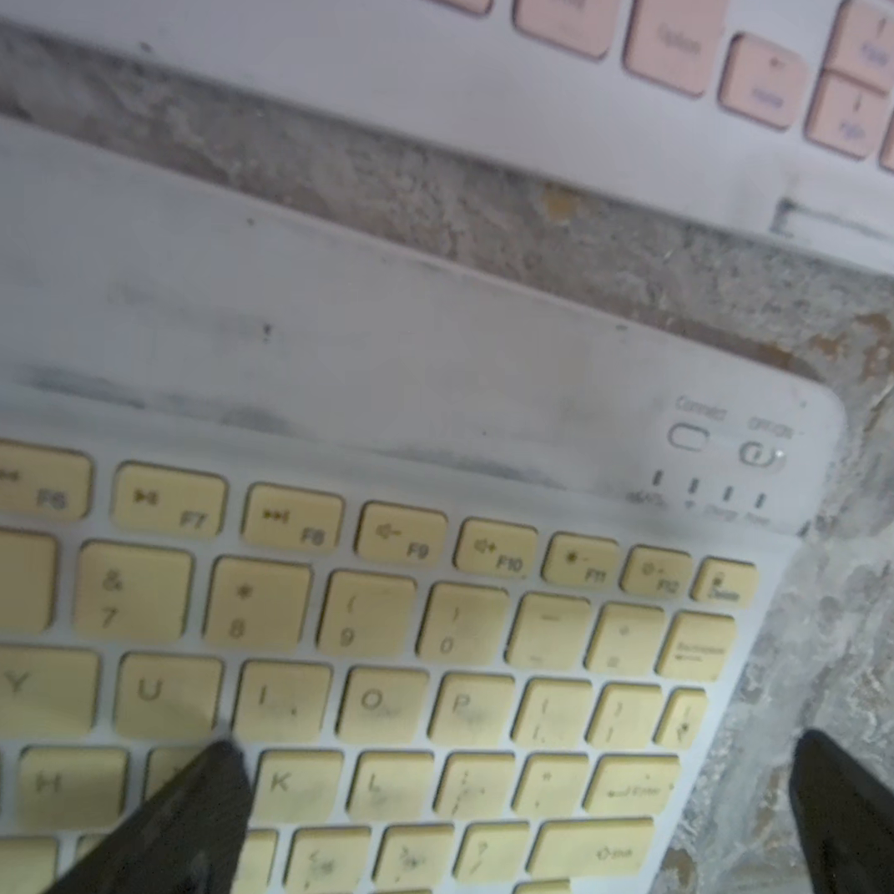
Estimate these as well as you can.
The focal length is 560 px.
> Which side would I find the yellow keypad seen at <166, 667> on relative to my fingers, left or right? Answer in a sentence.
Aligning the TCP with the yellow keypad seen at <166, 667> requires a shift to the left.
